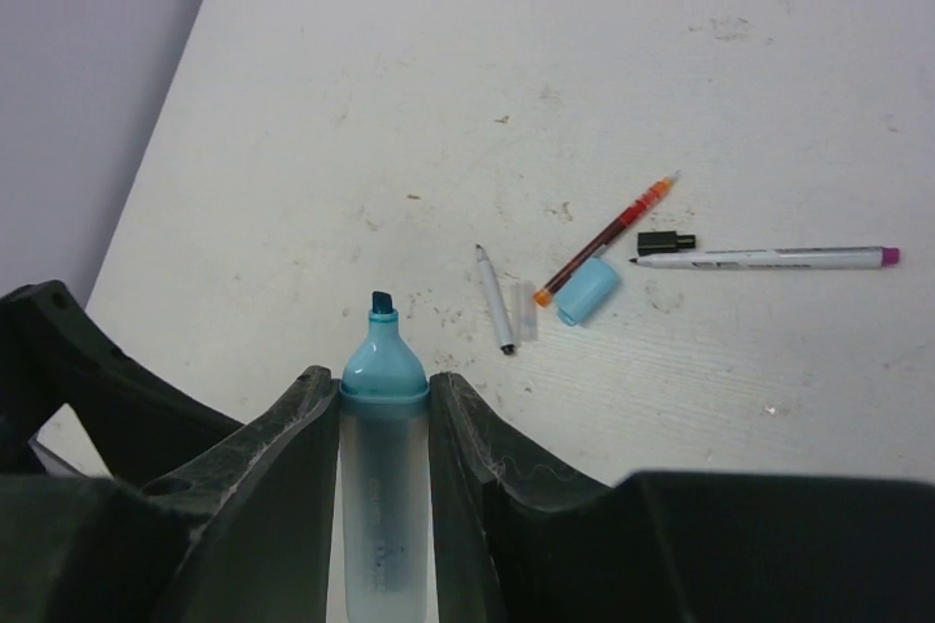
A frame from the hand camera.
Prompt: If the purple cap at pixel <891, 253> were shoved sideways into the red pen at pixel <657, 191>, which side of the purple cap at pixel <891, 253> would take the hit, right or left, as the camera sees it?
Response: left

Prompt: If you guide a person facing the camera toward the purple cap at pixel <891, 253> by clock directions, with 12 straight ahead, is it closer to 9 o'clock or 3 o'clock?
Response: 9 o'clock

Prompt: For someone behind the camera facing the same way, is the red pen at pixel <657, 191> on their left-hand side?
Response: no

